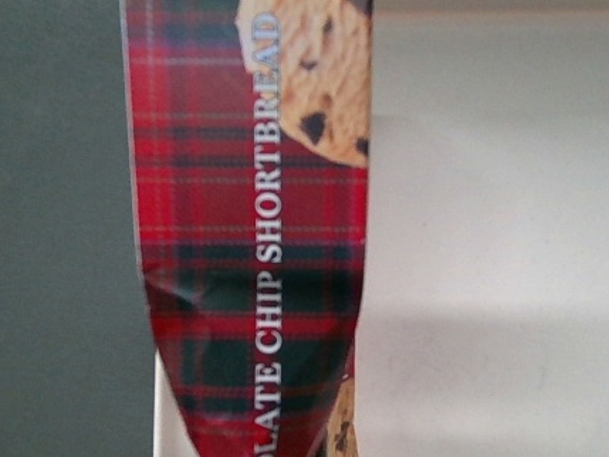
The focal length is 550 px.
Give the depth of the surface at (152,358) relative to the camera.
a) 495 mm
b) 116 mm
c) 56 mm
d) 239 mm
d

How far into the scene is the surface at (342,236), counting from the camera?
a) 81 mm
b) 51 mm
a

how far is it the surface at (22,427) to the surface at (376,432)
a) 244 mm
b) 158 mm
b

